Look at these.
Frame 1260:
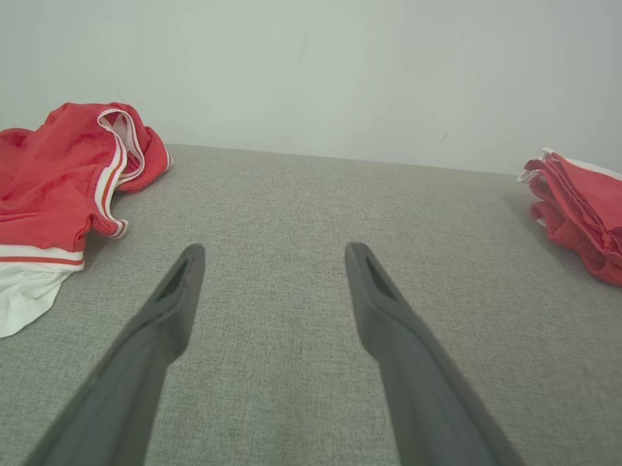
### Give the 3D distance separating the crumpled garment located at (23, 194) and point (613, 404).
16.9 inches.

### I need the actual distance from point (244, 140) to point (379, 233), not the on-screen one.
16.1 inches.

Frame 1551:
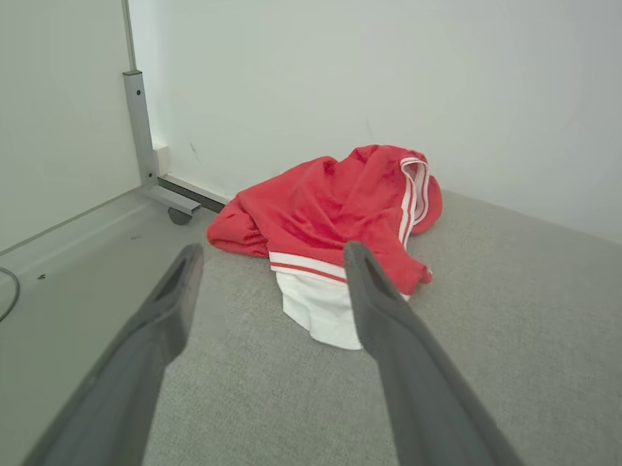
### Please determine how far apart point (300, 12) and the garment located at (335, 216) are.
19.5 inches.

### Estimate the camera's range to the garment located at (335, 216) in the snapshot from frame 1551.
14.0 inches.

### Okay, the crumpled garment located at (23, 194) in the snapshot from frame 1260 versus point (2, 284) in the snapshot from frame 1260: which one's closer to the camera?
Point (2, 284) in the snapshot from frame 1260.

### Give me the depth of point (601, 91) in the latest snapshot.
21.1 inches.

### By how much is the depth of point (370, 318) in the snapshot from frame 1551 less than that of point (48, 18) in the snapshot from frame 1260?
16.7 inches.

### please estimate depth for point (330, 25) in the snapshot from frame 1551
25.2 inches.

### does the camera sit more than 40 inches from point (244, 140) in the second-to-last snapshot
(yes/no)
No.

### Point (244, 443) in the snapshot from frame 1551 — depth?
8.4 inches.

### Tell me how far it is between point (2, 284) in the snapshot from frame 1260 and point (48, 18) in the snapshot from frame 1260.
21.7 inches.

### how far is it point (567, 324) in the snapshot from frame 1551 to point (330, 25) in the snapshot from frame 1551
23.5 inches.

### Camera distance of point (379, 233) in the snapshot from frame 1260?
12.0 inches.

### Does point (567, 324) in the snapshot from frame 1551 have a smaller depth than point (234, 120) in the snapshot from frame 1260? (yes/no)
Yes.

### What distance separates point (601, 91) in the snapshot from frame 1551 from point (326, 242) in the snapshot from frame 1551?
20.1 inches.

